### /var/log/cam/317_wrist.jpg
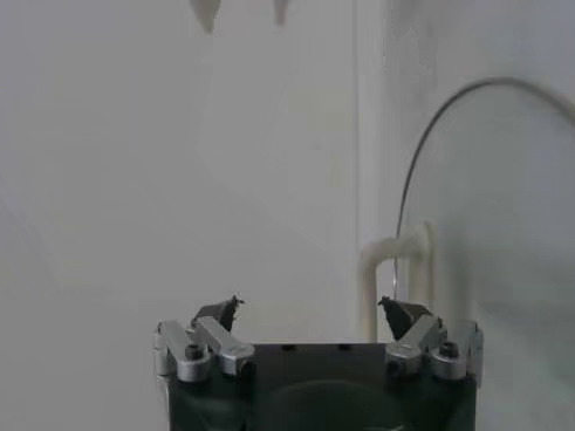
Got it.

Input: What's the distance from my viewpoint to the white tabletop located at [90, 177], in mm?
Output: 579
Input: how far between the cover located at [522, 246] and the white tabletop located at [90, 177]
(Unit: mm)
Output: 570
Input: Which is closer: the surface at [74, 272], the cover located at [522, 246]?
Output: cover located at [522, 246]
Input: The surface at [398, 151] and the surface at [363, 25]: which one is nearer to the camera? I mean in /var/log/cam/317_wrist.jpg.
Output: surface at [398, 151]
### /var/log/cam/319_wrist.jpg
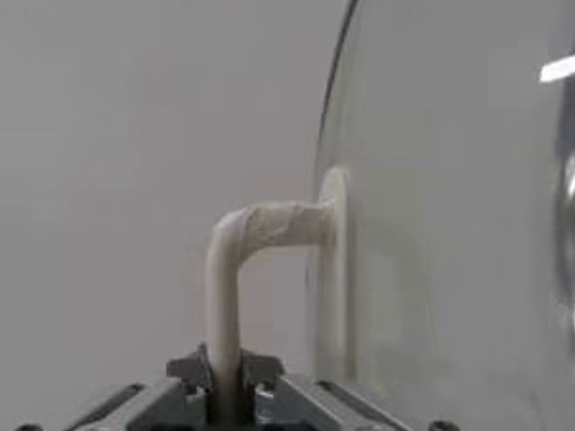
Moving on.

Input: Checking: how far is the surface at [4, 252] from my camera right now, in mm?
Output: 514
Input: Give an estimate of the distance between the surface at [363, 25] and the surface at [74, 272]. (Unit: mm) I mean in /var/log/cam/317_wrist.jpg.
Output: 561
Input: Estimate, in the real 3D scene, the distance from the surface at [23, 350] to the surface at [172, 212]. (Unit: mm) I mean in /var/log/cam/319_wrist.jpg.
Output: 173
